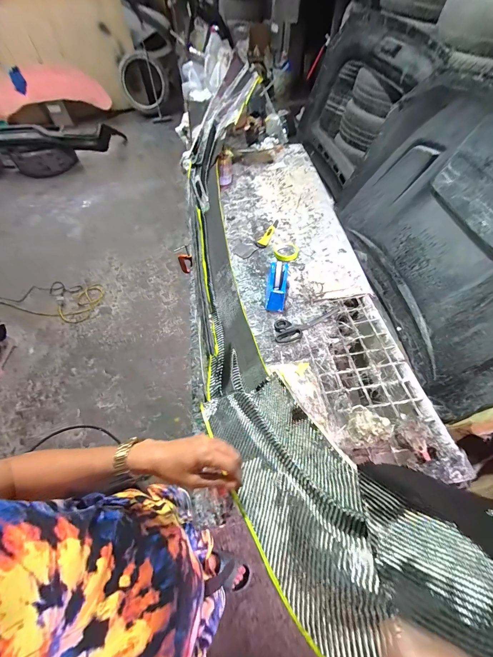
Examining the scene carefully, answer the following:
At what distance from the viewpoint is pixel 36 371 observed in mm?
1751

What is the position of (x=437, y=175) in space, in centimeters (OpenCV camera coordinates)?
(104.2, -83.5, 149.0)

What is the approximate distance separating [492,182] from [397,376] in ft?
3.675

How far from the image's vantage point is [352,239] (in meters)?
1.947

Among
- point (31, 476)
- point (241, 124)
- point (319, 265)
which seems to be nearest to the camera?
point (31, 476)

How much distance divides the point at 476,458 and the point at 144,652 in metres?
1.405

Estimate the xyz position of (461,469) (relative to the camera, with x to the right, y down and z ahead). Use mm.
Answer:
(471, 310, 598)

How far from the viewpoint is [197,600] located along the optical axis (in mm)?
377

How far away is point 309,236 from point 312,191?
350 millimetres

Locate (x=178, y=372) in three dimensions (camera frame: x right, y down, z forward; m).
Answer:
(-0.411, 0.268, 1.652)

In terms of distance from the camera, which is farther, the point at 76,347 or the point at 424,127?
the point at 76,347

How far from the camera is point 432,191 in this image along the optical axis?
1494 millimetres

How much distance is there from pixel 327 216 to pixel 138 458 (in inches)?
46.37

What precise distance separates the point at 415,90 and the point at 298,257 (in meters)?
1.325

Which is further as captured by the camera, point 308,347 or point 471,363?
point 471,363

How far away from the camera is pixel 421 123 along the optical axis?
1.507 m

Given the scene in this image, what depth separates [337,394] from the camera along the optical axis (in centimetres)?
73.3

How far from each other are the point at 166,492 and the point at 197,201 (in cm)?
109.8

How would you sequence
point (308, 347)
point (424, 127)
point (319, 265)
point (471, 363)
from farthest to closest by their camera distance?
point (424, 127), point (471, 363), point (319, 265), point (308, 347)

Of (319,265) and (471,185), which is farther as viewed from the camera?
(471,185)

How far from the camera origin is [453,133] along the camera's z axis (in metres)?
1.376

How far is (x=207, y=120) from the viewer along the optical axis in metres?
1.312

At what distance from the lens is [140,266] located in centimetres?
214.0
